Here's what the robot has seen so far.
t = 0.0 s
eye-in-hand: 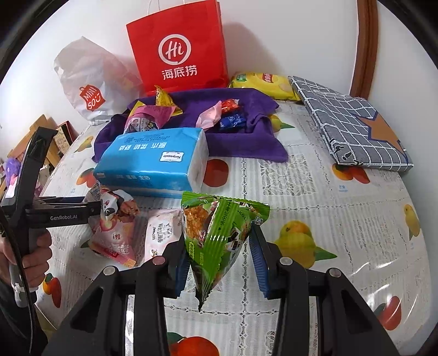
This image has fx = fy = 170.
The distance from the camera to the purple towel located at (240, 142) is 23.7 cm.
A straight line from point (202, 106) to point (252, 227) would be 34.7 cm long.
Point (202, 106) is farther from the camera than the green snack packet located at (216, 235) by 28.9 cm.
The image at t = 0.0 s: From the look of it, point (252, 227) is 10.7 cm from the camera.
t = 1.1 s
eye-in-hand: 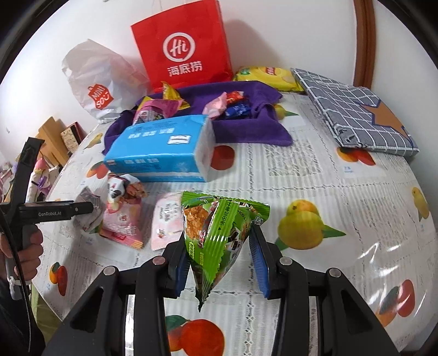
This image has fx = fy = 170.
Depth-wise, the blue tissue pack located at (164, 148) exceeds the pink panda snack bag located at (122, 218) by 2.7 cm.
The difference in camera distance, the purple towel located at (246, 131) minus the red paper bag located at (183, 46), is -5.4 cm.
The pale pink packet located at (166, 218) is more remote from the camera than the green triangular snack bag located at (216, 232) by 9.2 cm.
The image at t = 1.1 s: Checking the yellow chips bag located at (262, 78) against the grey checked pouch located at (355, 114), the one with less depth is the grey checked pouch.
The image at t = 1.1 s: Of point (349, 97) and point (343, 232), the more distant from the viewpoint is point (349, 97).
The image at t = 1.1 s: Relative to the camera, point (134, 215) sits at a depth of 17.3 cm.
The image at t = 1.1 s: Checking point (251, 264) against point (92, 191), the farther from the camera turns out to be point (92, 191).
